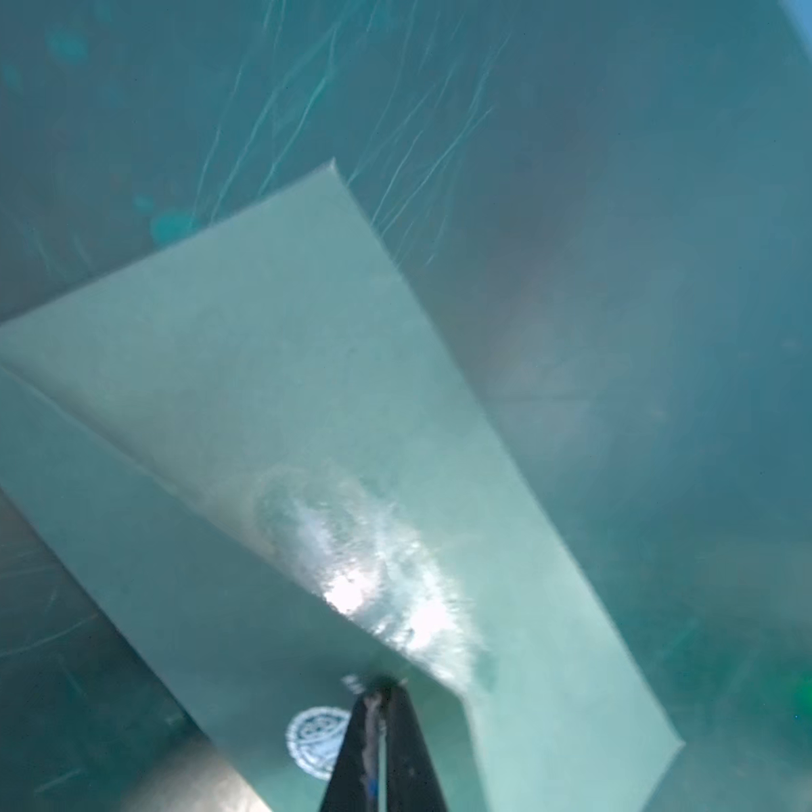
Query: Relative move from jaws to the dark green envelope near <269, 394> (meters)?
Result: left 0.030 m; up 0.043 m; forward 0.048 m
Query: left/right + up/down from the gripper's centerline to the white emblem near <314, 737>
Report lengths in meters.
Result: left 0.018 m; down 0.028 m
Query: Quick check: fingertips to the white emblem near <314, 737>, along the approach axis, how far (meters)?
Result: 0.009 m
